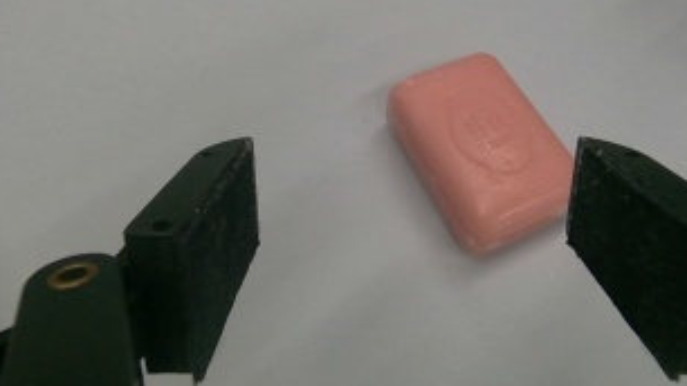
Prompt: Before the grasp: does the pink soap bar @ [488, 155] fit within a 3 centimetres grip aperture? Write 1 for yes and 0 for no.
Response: 0

